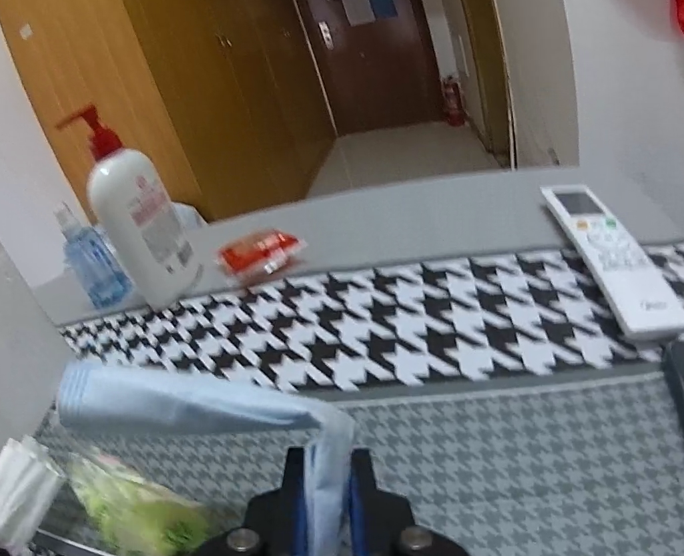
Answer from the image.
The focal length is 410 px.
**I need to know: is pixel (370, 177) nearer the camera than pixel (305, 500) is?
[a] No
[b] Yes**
a

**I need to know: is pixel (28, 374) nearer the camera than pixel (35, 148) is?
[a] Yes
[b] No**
a

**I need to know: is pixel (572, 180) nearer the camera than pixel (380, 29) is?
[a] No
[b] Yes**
b

